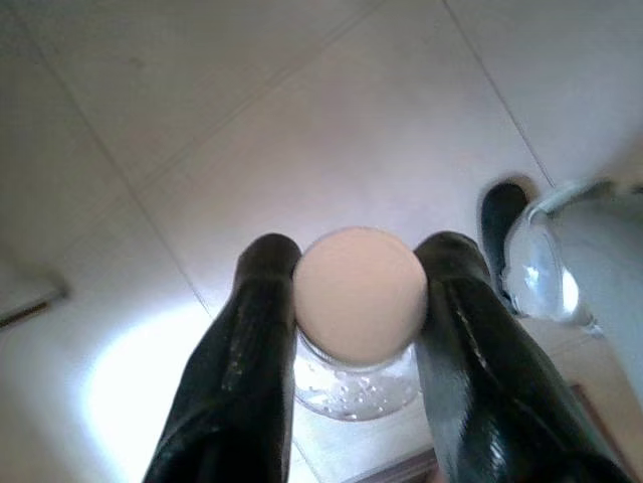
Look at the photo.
Tell me which of point (x=88, y=332) and the pale round lid located at (x=360, y=292) is more distant from the lens.
point (x=88, y=332)
quick q: point (x=452, y=184) under 0.9 m from the cam?
yep
Compute the depth of point (x=337, y=338) in camera coordinates. Report lengths in meters. No need to be exact. Digits only.
0.08
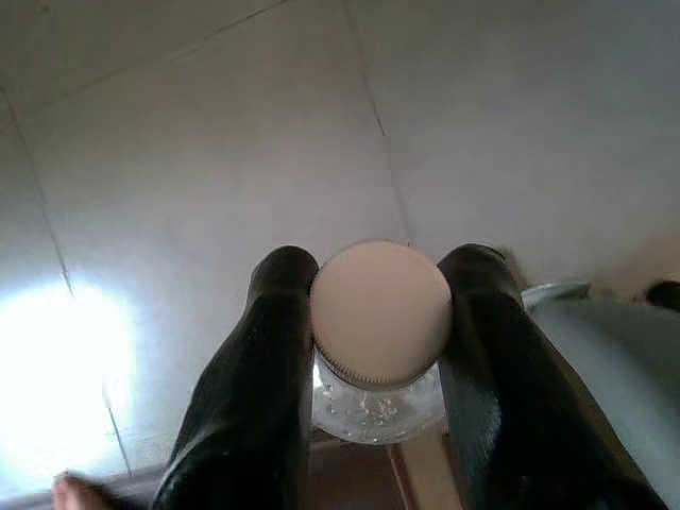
Tell me which of point (x=401, y=171) and the white cap located at (x=381, y=311) is more distant from the lens.
point (x=401, y=171)
quick q: point (x=170, y=69) under 1 m from the cam?
yep
Compute the depth of point (x=327, y=38) in camera coordinates. Report lengths in meters. No need to be exact. Digits only.
0.63
